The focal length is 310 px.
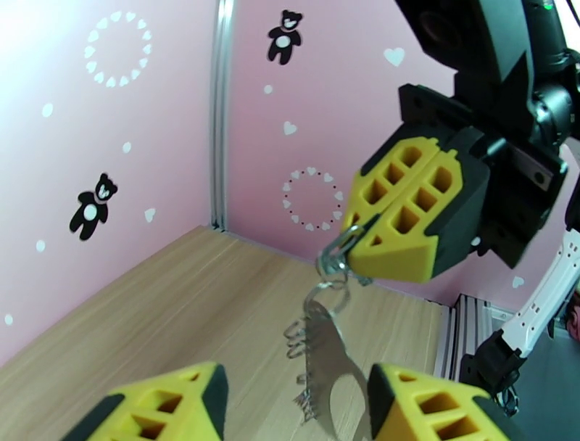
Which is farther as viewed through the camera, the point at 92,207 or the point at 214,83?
the point at 214,83

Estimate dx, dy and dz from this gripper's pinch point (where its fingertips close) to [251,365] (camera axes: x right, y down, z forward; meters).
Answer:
(-0.078, 0.182, 0.380)

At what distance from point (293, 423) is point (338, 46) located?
74.0 cm

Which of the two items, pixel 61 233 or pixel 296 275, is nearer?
pixel 61 233

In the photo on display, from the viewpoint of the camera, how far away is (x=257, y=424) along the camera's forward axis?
0.371m

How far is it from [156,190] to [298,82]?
43.6 centimetres

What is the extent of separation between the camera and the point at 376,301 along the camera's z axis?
64.1 centimetres

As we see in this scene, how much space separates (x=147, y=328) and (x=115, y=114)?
1.440ft

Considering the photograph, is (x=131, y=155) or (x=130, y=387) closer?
(x=130, y=387)

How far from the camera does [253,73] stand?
71.6cm

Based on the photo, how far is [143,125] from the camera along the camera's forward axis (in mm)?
601

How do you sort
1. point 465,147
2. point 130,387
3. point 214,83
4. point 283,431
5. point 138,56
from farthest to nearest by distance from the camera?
point 214,83
point 138,56
point 283,431
point 465,147
point 130,387

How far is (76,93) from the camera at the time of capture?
411 mm

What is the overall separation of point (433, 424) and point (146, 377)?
49.5cm

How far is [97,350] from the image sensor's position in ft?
1.414

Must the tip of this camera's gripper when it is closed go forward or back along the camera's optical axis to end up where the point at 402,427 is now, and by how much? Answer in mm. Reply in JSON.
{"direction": "back", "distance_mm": 31}

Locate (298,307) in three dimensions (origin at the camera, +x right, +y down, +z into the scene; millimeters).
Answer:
(5, 162, 610)

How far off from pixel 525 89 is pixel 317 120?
63.3cm

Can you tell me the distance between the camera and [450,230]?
110 mm

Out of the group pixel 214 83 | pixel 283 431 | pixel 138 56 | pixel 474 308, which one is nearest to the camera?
pixel 283 431

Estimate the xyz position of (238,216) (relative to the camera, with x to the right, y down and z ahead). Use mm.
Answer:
(-175, -33, 917)

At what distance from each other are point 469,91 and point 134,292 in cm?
67.4

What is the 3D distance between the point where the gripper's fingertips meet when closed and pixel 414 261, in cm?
6.3

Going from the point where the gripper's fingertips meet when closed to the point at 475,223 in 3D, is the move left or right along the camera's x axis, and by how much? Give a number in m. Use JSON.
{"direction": "right", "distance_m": 0.079}

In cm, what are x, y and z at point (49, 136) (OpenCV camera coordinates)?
(-45.2, -16.6, 38.7)

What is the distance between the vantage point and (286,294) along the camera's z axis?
0.645 meters

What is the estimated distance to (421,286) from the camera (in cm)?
73.0
